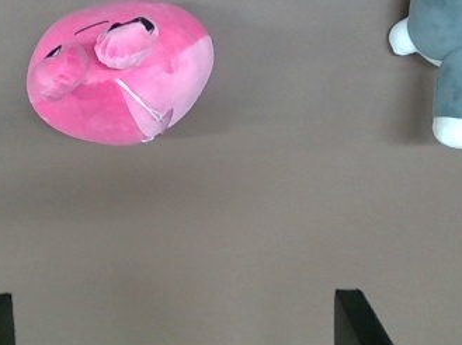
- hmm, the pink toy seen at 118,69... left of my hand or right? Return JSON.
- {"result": "left"}
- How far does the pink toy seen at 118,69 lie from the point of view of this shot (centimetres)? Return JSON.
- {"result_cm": 47.8}
